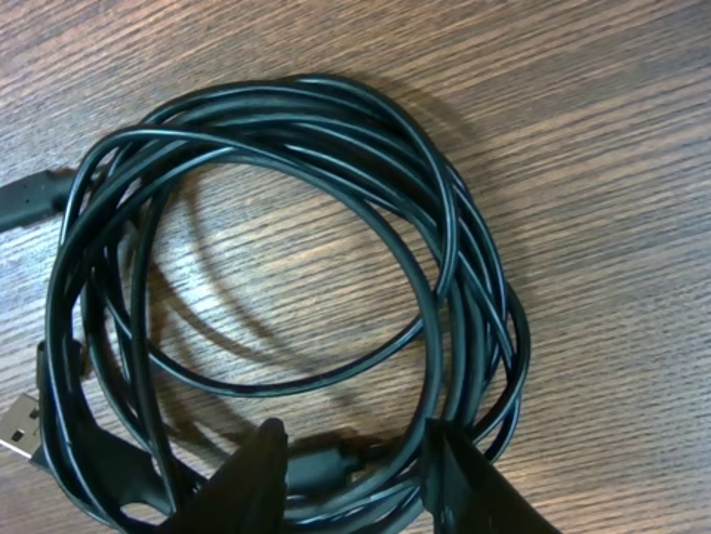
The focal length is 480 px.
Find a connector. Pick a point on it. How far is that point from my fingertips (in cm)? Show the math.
Where the fingertips would meet: at (360, 442), depth ≈ 9.5 cm
Connector: at (28, 200), depth ≈ 13.4 cm
Ahead = object depth − fingertip depth = 13.4 − 9.5 = 3.9 cm
Right of the fingertips ≈ -9.3 cm
Down from the fingertips ≈ -5.3 cm
Straight-line distance = √(ahead² + right² + down²) = √(3.9² + (-9.3)² + (-5.3)²) = 11.4 cm
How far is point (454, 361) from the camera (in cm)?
11.8
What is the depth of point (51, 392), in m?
0.117
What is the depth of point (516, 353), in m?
0.118
